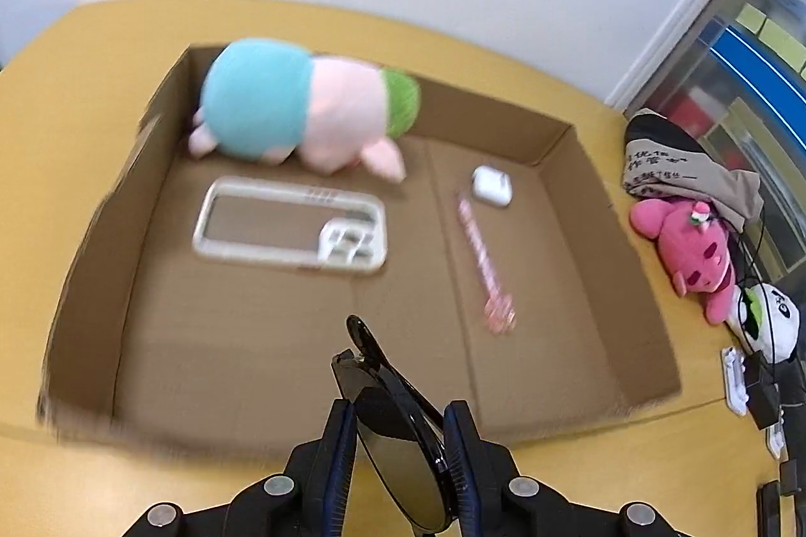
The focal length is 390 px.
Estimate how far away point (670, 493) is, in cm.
31.0
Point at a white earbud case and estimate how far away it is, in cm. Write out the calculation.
Position in the image: (491, 186)
Opposite edges: (472, 178), (513, 194)
Size in the image = √((513 − 472)² + (194 − 178)²) = 44 px
Real size ≈ 4.6 cm
Distance from the camera = focal length × real size / size in the image = 390 × 4.6 / 44 = 40.8 cm
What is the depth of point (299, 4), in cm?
56.0
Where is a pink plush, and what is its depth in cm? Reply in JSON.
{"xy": [691, 252], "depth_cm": 44.1}
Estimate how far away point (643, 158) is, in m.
0.574
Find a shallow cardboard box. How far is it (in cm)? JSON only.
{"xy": [276, 328], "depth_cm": 25.9}
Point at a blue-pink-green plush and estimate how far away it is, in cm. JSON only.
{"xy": [302, 105], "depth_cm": 26.4}
